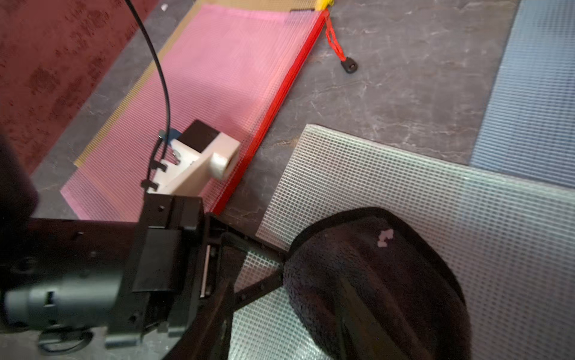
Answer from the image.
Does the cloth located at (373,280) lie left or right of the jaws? right
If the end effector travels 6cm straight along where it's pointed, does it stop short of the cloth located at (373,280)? no
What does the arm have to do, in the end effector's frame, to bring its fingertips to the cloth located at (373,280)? right: 6.0cm; down: 3.3cm; forward: 3.3cm
